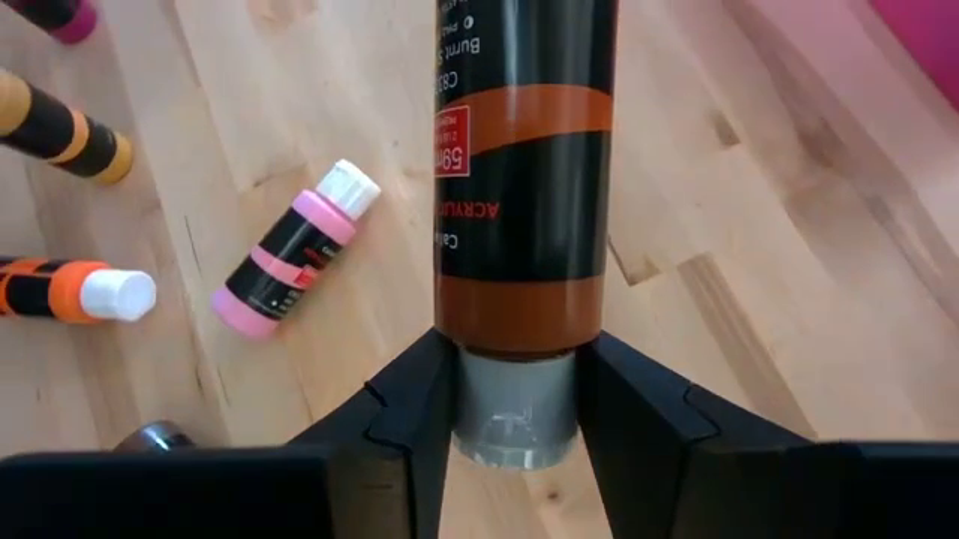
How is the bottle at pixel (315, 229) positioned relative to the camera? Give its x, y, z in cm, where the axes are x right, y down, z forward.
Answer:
(-7.9, -1.7, 23.8)
